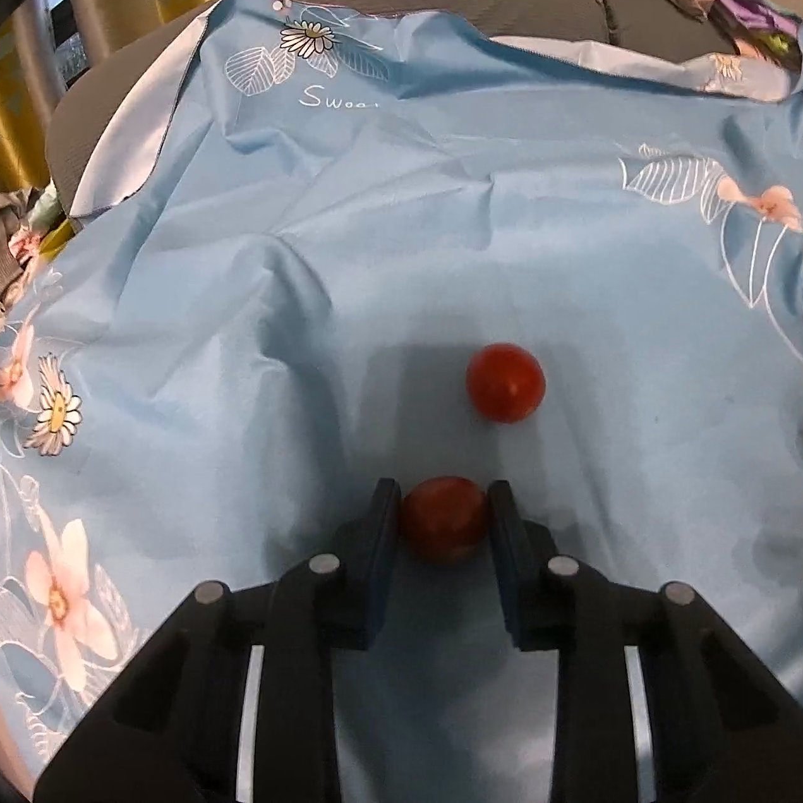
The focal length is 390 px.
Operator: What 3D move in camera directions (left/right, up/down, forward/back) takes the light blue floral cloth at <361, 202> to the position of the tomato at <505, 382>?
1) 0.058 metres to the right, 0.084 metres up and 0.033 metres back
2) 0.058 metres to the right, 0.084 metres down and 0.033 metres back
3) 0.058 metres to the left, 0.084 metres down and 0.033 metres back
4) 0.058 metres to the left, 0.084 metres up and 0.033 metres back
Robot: 2) 0.058 metres to the right, 0.084 metres down and 0.033 metres back
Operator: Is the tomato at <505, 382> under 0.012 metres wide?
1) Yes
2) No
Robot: 2) No
